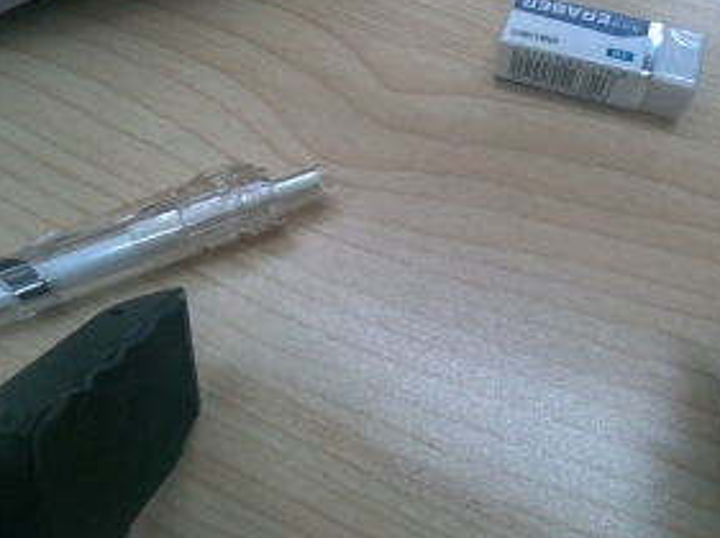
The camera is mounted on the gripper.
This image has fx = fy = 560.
- Not the length, the width: how wide is the white eraser at (x=598, y=55)? Roughly is fine.
- 2 cm
- Please estimate the real-world length of the white eraser at (x=598, y=55), taking its longest visible dimension. Roughly is fine.
- 4 cm
